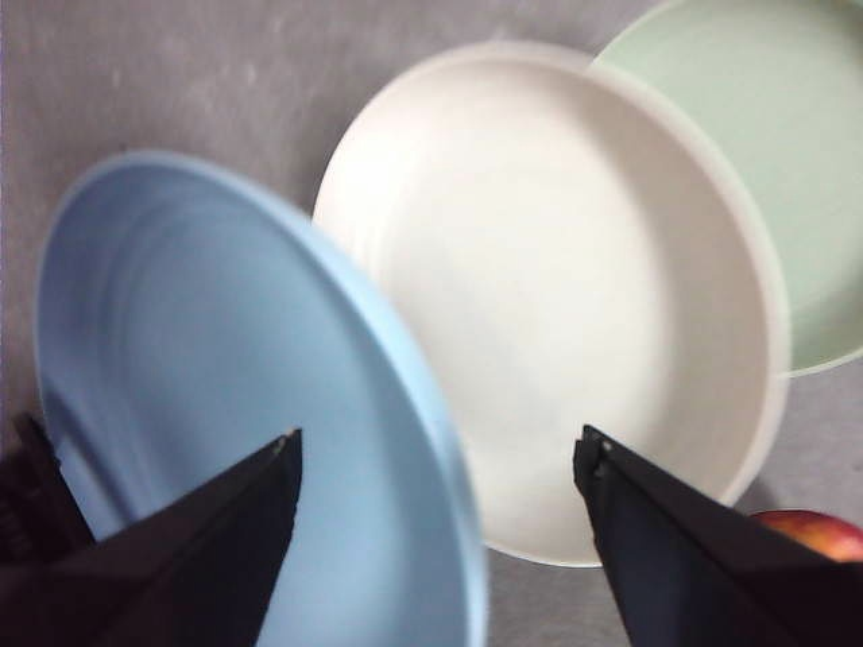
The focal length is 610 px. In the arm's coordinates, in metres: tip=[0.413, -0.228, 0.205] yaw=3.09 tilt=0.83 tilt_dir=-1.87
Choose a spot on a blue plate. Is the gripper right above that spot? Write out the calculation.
Blue plate: pixel (205, 326)
Spot straight below the gripper: (403, 482)
Offset right in the picture ≈ -0.062 m
Offset up in the picture ≈ 0.058 m
Picture right, in the arm's axes = (cos(yaw), sin(yaw)) = (cos(3.09), sin(3.09)) = (-0.999, 0.052)
Picture up, in the arm's axes = (-sin(yaw), cos(yaw)) = (-0.052, -0.999)
Move = offset right × picture right + offset up × picture up = -0.062 × (-0.999, 0.052) + 0.058 × (-0.052, -0.999) = (0.059, -0.061) m
Target = tip + move = (0.413, -0.228) + (0.059, -0.061) = (0.472, -0.289) m
Length of the move = √(0.059² + (-0.061)²) = 0.085 m
Lined up (within 0.02 m)? 0.085 ≥ 0.02, so no
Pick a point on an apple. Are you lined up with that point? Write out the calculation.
Apple: pixel (825, 533)
Spot straight below the gripper: (403, 482)
Offset right in the picture ≈ 0.219 m
Offset up in the picture ≈ 0.001 m
Picture right, in the arm's axes = (cos(yaw), sin(yaw)) = (cos(3.09), sin(3.09)) = (-0.999, 0.052)
Picture up, in the arm's axes = (-sin(yaw), cos(yaw)) = (-0.052, -0.999)
Move = offset right × picture right + offset up × picture up = 0.219 × (-0.999, 0.052) + 0.001 × (-0.052, -0.999) = (-0.219, 0.010) m
Target = tip + move = (0.413, -0.228) + (-0.219, 0.010) = (0.194, -0.218) m
Length of the move = √((-0.219)² + 0.010²) = 0.219 m
Lined up (within 0.02 m)? 0.219 ≥ 0.02, so no
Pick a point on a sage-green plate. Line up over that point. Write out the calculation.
Sage-green plate: pixel (765, 73)
Spot straight below the gripper: (403, 482)
Offset right in the picture ≈ 0.186 m
Offset up in the picture ≈ 0.217 m
Picture right, in the arm's axes = (cos(yaw), sin(yaw)) = (cos(3.09), sin(3.09)) = (-0.999, 0.052)
Picture up, in the arm's axes = (-sin(yaw), cos(yaw)) = (-0.052, -0.999)
Move = offset right × picture right + offset up × picture up = 0.186 × (-0.999, 0.052) + 0.217 × (-0.052, -0.999) = (-0.197, -0.207) m
Target = tip + move = (0.413, -0.228) + (-0.197, -0.207) = (0.216, -0.435) m
Length of the move = √((-0.197)² + (-0.207)²) = 0.286 m
Lined up before moving (within 0.02 m)? 0.286 ≥ 0.02, so no
